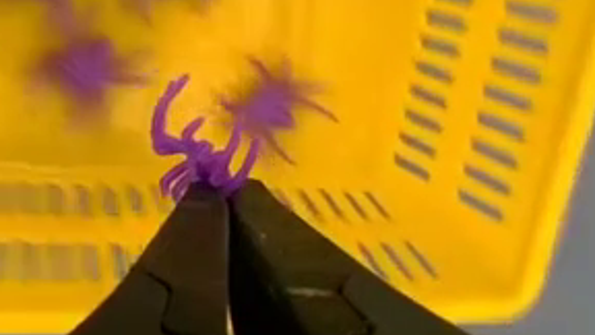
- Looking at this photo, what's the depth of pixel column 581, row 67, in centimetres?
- 17.0 cm
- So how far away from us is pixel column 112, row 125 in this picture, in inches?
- 6.9 in
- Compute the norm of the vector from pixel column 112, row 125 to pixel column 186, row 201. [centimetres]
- 8.7 cm
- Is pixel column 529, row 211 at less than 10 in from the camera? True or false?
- true
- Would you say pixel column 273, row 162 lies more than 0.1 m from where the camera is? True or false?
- true
